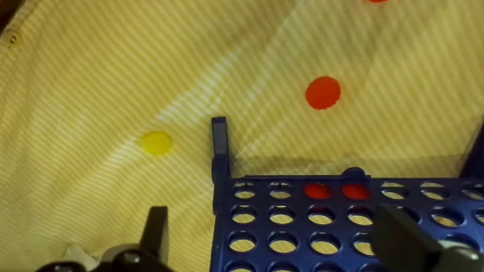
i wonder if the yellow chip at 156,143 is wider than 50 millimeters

no

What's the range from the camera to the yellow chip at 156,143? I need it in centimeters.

41 centimeters

